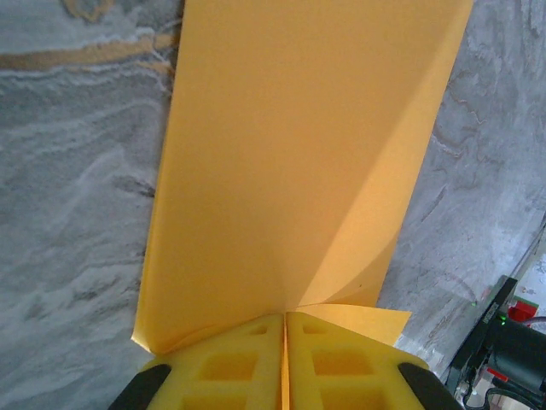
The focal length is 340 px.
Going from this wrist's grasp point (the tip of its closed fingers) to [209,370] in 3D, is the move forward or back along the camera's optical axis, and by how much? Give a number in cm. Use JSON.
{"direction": "back", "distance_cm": 2.5}

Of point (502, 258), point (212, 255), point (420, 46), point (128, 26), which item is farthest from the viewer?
point (502, 258)

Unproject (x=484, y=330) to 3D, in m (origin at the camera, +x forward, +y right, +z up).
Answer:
(0.359, 0.224, -0.136)

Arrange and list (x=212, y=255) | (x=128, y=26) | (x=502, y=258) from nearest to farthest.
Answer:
(x=128, y=26)
(x=212, y=255)
(x=502, y=258)

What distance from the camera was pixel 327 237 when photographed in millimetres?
94

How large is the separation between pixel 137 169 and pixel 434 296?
0.654 feet

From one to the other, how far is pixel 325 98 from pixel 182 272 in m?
0.049

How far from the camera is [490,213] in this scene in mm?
241

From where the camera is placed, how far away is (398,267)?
0.475 feet

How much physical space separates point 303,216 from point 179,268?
0.034 metres

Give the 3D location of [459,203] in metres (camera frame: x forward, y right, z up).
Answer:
(0.181, 0.099, 0.001)

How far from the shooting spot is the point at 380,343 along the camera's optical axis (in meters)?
0.071

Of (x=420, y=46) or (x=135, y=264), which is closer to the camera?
(x=135, y=264)

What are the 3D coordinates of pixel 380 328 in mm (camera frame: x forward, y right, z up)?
(134, 42, -49)

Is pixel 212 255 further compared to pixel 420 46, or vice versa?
pixel 420 46

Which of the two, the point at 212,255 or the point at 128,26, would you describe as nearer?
the point at 128,26

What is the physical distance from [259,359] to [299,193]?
3.7 cm

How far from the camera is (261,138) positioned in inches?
2.65

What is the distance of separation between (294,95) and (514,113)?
20.0 cm

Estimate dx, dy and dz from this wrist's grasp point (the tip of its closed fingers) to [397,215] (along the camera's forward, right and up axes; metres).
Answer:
(0.027, 0.042, 0.031)

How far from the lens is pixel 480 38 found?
134 millimetres

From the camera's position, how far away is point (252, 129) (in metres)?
0.065

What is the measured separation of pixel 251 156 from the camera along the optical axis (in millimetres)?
67

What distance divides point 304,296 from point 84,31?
0.262 feet

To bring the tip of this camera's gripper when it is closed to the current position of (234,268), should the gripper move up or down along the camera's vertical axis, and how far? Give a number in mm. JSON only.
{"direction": "up", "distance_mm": 21}

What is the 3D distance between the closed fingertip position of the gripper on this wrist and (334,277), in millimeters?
24

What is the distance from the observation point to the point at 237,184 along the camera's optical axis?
6.7cm
